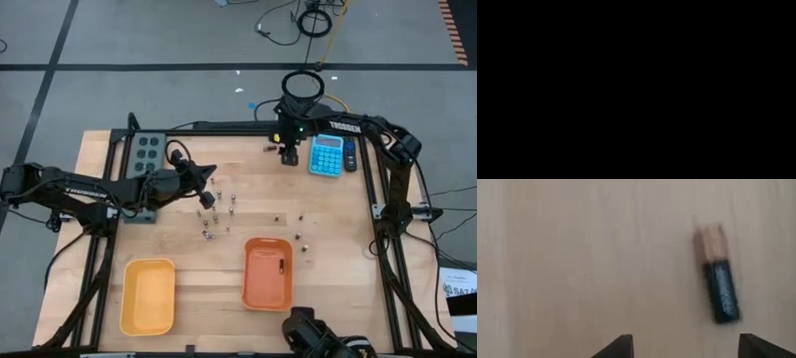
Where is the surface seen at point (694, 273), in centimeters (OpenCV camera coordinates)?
(3.0, 0.3, 15.3)

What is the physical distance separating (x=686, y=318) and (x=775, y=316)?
47mm

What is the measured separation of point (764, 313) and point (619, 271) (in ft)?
0.254

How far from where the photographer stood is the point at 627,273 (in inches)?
6.00

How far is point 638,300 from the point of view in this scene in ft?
0.496

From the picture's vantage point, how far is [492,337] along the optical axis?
5.83 inches

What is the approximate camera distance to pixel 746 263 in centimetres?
15.4

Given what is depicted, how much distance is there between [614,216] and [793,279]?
0.323ft

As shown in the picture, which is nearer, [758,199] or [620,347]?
[620,347]

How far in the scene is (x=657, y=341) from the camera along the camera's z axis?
5.89 inches

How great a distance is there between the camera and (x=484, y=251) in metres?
0.152

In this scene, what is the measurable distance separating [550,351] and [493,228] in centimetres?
6.6

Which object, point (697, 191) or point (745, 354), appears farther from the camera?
point (697, 191)

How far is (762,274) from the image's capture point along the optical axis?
154 mm

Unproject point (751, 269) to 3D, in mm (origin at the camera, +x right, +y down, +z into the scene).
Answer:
(60, 1, 154)

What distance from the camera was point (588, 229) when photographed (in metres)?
0.154

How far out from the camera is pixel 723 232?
154 millimetres

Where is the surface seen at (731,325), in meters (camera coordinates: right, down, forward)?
(0.049, 0.029, 0.151)

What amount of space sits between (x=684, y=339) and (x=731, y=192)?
0.261ft
